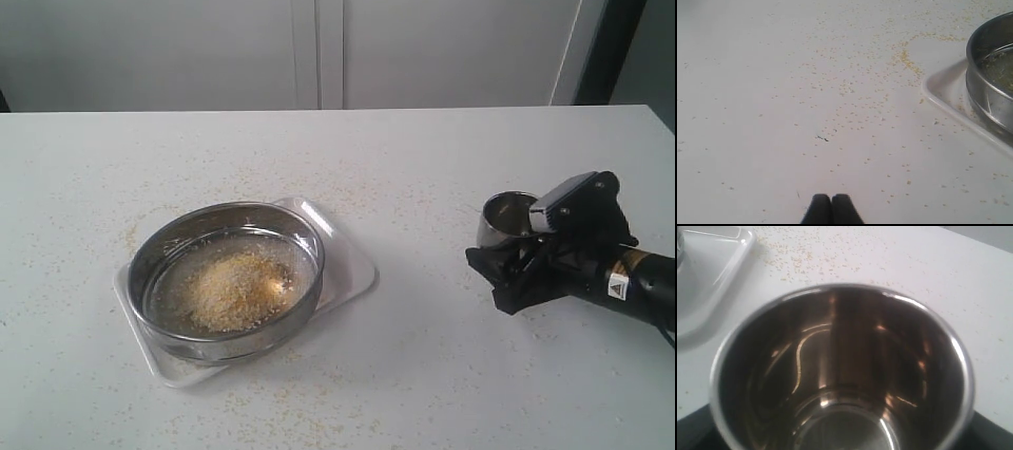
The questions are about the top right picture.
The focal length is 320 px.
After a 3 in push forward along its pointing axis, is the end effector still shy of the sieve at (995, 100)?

Yes

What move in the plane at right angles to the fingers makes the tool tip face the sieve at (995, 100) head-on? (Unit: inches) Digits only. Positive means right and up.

[5.5, 0.0]

